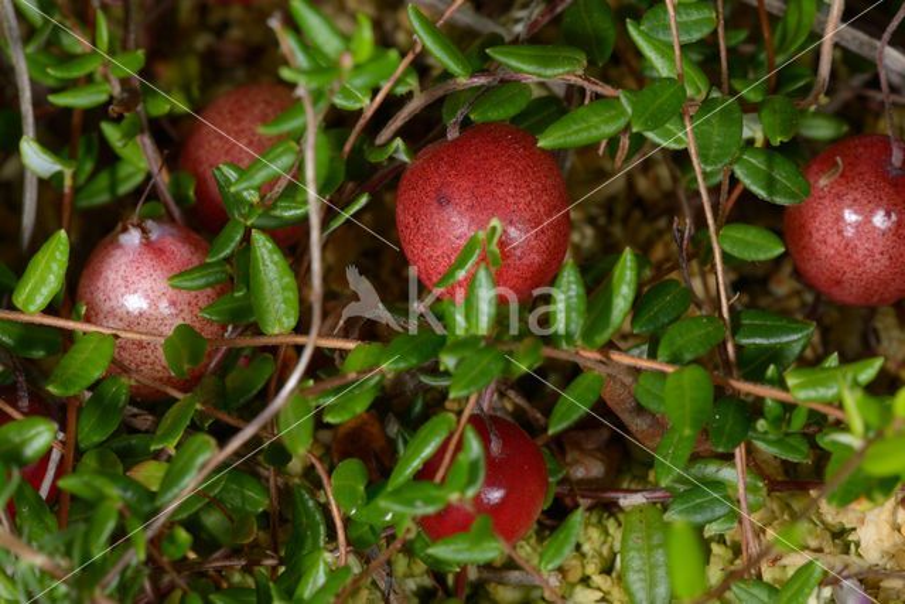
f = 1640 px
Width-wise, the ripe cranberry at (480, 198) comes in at 0.012 m.
